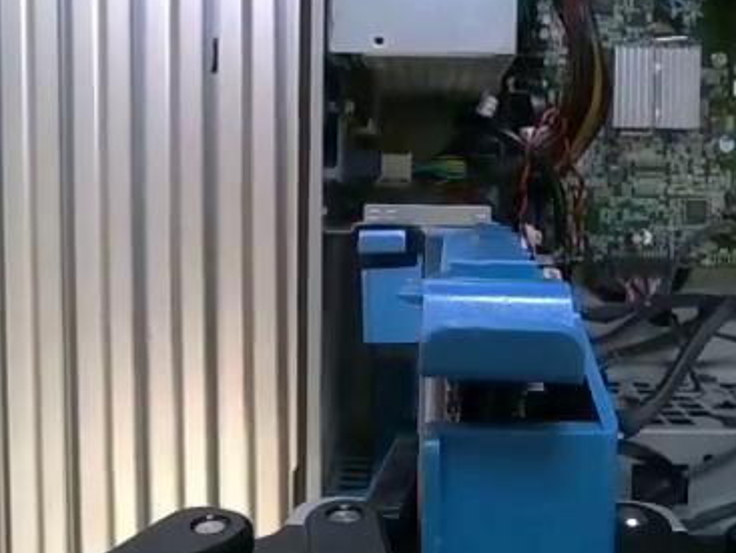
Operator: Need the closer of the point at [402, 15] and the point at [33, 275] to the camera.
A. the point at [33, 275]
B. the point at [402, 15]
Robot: B. the point at [402, 15]
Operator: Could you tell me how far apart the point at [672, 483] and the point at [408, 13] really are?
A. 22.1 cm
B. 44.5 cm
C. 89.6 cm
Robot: A. 22.1 cm
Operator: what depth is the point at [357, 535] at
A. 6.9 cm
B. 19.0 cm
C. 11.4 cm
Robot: C. 11.4 cm
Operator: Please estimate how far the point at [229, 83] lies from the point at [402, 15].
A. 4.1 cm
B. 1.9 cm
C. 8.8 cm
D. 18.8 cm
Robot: D. 18.8 cm
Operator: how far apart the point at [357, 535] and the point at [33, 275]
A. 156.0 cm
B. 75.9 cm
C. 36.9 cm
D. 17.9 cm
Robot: C. 36.9 cm
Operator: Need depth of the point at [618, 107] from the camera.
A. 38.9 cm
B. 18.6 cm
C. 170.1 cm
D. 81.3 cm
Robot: A. 38.9 cm
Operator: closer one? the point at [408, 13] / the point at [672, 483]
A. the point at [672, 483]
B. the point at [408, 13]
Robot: B. the point at [408, 13]
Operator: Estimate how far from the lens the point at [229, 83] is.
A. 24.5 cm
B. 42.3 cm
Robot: B. 42.3 cm
